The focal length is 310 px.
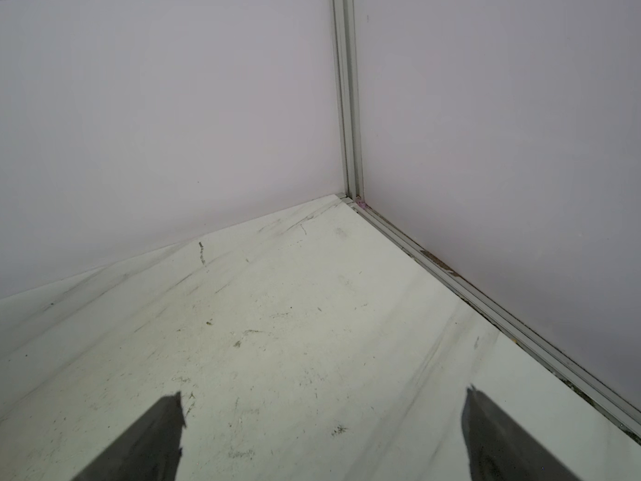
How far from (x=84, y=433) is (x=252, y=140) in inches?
17.50

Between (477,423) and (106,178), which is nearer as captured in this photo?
(477,423)

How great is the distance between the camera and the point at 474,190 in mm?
397

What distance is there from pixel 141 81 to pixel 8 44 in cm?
15.0

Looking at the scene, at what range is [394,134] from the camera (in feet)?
1.686

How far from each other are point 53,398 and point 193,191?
13.24 inches

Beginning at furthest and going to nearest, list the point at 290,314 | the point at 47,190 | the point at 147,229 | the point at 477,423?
1. the point at 147,229
2. the point at 47,190
3. the point at 290,314
4. the point at 477,423

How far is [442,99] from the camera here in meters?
0.399

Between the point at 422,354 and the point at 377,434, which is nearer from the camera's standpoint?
the point at 377,434

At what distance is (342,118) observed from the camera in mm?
606

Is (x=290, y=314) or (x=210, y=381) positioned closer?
(x=210, y=381)

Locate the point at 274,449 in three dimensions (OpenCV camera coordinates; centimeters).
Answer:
(-3.8, 16.2, 26.2)

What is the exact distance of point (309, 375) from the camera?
1.032 ft

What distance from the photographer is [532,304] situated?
0.370 m

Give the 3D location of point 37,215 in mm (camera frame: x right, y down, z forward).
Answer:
(-440, -37, 477)

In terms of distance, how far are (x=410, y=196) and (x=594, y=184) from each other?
0.865 feet

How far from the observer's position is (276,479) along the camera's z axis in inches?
9.65

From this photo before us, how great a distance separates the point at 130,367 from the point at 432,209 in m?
0.443

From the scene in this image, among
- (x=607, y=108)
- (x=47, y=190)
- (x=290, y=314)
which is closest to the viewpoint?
(x=607, y=108)

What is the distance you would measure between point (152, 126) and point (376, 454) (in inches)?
20.19

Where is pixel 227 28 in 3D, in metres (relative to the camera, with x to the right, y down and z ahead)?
(-0.145, -0.311, 0.475)

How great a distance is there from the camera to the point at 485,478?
84 mm

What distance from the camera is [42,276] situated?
515 mm
